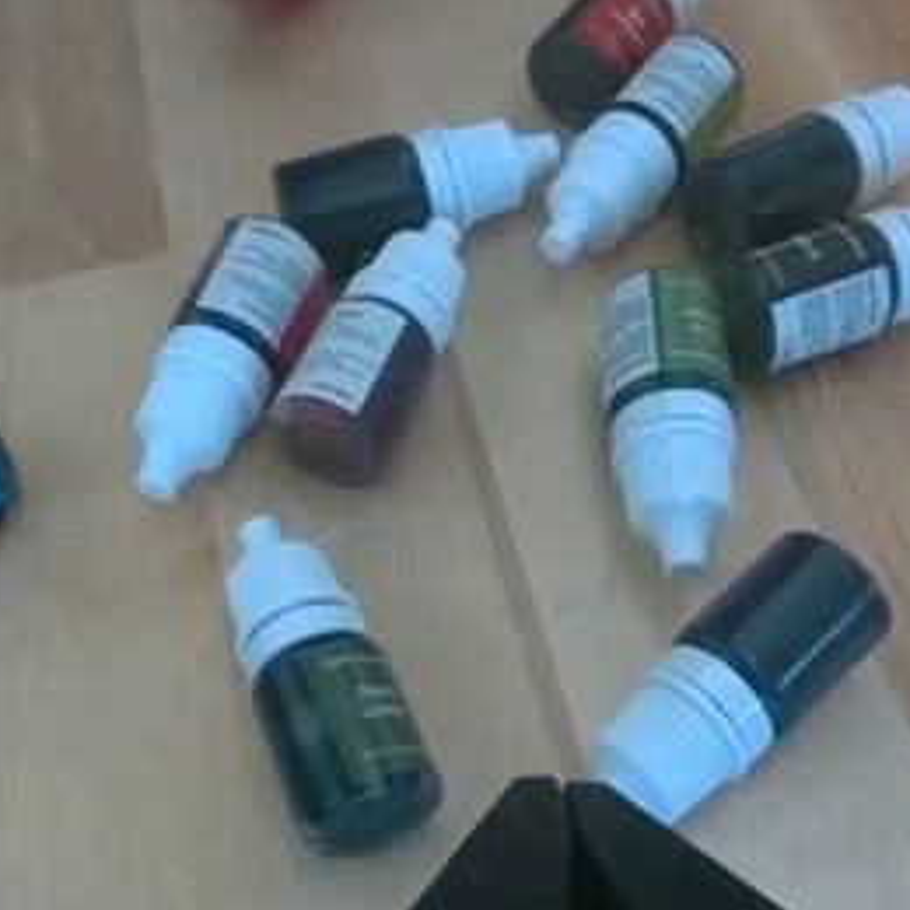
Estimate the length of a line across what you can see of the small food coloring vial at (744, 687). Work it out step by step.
True span ≈ 1.7 cm
Edges: (688, 628), (785, 730)
Apparent span = √((785 - 688)² + (730 - 628)²) = 141 px
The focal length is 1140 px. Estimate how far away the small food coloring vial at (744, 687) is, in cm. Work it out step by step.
Depth = focal length × true span / apparent span = 1140 × 1.7 / 141 = 13.7 cm
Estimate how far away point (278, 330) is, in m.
0.173
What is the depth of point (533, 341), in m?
0.189
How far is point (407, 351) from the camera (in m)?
0.172
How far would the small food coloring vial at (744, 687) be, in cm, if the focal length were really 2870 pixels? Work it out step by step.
Depth = focal length × true span / apparent span = 2870 × 1.7 / 141 = 34.6 cm
